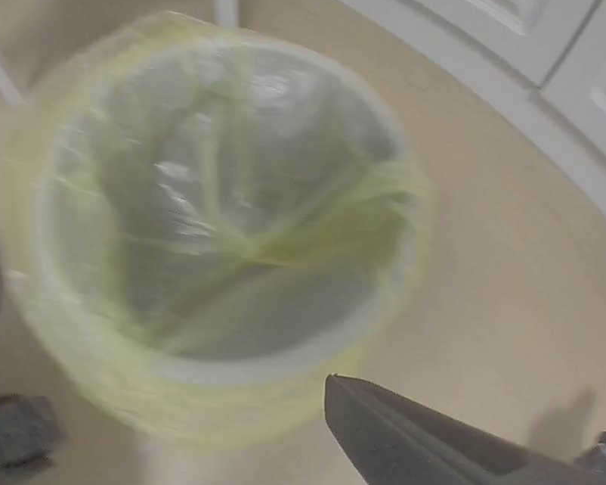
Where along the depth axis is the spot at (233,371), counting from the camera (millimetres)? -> About 180 mm.
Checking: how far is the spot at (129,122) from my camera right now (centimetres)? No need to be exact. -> That's 24 cm.
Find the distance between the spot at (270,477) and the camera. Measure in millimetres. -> Somewhere near 372 mm.
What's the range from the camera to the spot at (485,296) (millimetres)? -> Around 477 mm.
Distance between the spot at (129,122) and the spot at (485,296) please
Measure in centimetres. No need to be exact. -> That's roughly 43 cm.
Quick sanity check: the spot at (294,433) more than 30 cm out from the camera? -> Yes
